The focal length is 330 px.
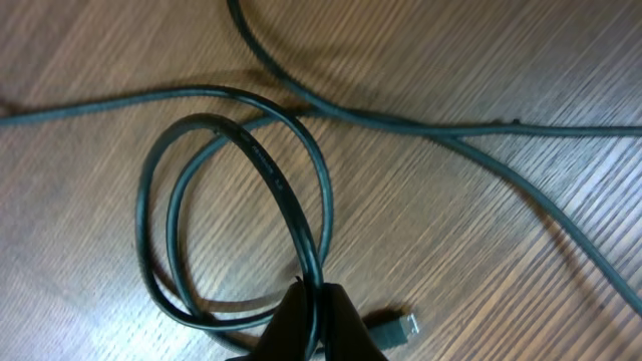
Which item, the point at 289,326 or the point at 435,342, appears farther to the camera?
the point at 435,342

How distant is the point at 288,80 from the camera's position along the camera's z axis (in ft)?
0.533

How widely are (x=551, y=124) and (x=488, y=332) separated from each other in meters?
0.114

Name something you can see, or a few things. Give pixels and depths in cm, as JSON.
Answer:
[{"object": "small plug", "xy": [398, 326], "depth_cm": 17.1}]

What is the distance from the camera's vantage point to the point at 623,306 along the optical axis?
6.70 inches

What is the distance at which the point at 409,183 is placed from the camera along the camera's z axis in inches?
6.61

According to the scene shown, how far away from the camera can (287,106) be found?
0.167m

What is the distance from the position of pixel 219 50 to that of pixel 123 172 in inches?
3.25

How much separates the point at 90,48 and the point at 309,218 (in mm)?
144

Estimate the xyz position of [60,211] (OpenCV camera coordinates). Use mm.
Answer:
(-141, 17, 177)

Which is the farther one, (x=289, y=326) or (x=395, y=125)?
(x=395, y=125)

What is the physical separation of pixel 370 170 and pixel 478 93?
66 mm

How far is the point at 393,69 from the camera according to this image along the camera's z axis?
0.163 m

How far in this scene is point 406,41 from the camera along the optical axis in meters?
0.161

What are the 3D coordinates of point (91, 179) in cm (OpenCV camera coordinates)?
(-12.2, 0.0, 17.4)

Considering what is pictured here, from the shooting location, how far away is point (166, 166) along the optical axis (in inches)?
6.77

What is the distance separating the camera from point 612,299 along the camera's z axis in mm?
170
